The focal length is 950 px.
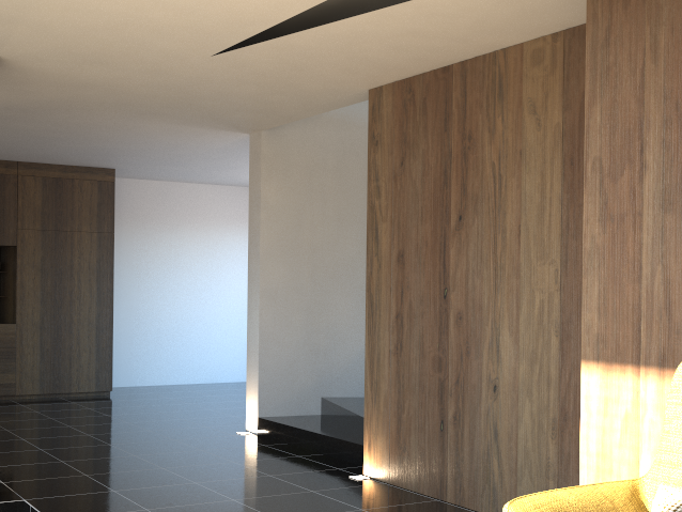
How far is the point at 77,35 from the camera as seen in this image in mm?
5253

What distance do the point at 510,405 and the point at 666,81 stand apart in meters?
2.33

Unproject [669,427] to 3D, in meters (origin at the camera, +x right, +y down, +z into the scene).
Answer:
(1.09, 0.57, 3.19)

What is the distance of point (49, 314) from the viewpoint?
10673 mm

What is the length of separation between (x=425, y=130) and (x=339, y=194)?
2.64 meters

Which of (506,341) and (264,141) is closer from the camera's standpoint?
(506,341)

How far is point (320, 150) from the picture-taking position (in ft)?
28.4

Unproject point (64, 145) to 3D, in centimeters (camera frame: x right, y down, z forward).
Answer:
(-276, -110, 936)

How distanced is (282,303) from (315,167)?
1272 millimetres

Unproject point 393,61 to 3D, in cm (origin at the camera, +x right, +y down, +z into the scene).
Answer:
(32, -118, 585)

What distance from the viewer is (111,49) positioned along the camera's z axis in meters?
5.56

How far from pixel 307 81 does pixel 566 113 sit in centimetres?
197

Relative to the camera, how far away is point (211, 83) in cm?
649

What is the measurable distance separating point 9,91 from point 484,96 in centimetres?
342

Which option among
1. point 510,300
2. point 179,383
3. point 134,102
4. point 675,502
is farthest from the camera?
point 179,383

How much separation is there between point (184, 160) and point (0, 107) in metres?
3.21

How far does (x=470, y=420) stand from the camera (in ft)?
18.6

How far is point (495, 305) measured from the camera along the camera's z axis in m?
5.52

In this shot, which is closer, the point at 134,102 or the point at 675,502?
the point at 675,502

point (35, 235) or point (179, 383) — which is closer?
point (35, 235)

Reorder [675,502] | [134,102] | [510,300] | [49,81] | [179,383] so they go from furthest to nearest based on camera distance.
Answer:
[179,383] → [134,102] → [49,81] → [510,300] → [675,502]

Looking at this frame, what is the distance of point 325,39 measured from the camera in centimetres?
533

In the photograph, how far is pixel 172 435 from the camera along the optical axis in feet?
26.8
